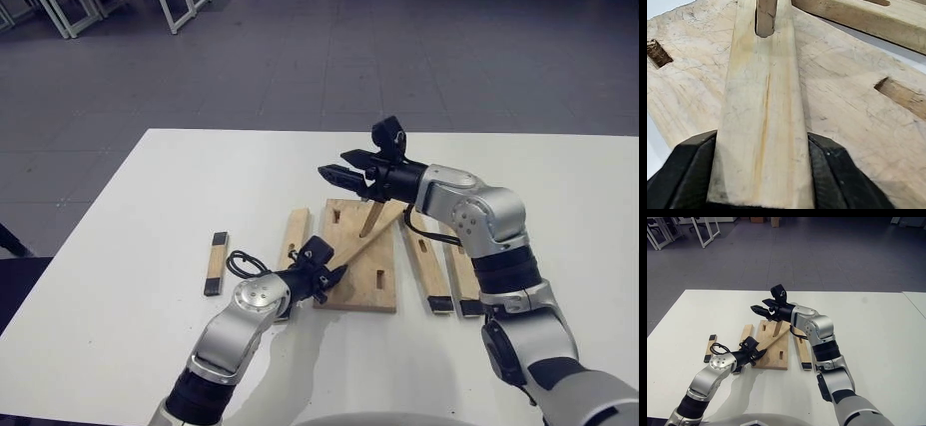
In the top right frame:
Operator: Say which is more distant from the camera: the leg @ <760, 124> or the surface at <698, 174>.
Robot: That would be the leg @ <760, 124>.
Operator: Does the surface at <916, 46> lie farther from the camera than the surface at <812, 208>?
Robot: Yes
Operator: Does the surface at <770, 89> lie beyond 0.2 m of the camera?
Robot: No
